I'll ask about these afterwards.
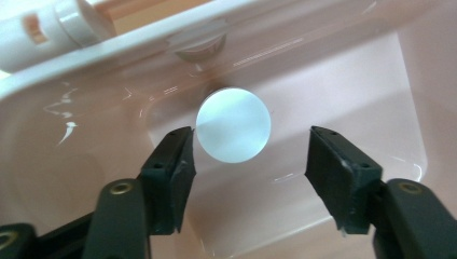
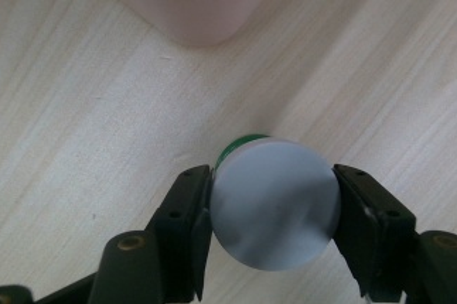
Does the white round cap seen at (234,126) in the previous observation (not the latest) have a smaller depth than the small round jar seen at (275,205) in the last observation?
Nope.

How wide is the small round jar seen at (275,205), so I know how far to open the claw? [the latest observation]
Roughly 0.038 metres.

